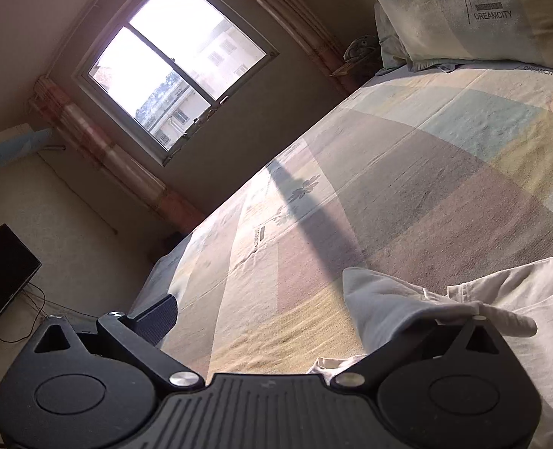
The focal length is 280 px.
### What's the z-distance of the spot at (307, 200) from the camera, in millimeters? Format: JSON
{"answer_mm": 687}

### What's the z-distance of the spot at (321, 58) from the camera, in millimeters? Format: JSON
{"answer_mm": 1800}

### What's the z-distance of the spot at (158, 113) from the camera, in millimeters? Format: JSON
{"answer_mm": 2205}

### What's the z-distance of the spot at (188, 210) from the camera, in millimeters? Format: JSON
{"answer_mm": 2320}

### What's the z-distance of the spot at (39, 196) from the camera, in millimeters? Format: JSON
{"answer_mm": 1685}

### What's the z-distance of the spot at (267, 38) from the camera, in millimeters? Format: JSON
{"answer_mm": 1841}

